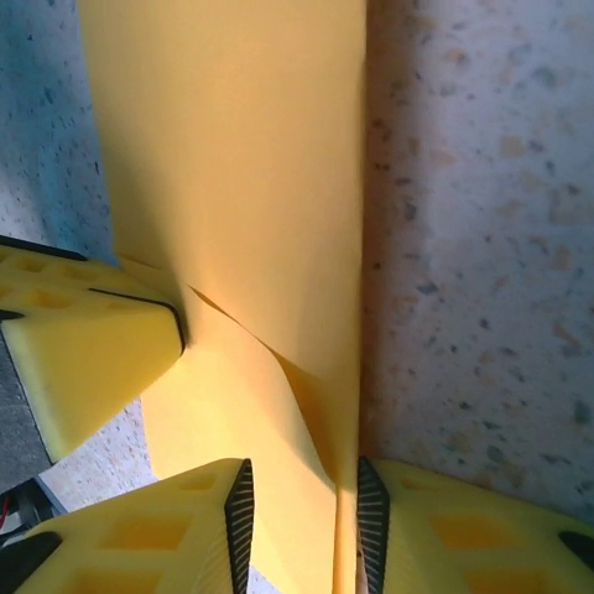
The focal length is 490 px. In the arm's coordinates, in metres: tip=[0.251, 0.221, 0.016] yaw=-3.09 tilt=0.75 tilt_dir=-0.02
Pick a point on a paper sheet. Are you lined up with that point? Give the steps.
Paper sheet: pixel (229, 102)
Where the gripper would land if it went straight down: (336, 457)
Gap right in the picture: about -0.026 m
Gap up in the picture: about 0.067 m
Picture right, in the arm's axes = (cos(yaw), sin(yaw)) = (cos(-3.09), sin(-3.09)) = (-0.999, -0.052)
Picture up, in the arm's axes = (-sin(yaw), cos(yaw)) = (0.052, -0.999)
Move = gap right * picture right + gap up * picture up = -0.026 * (-0.999, -0.052) + 0.067 * (0.052, -0.999) = (0.029, -0.066) m
Target = tip + move = (0.251, 0.221) + (0.029, -0.066) = (0.280, 0.155) m
Length of the move = sqrt(0.029^2 + (-0.066)^2) = 0.072 m
Lined up (within 0.02 m)? 0.072 >= 0.02, so no
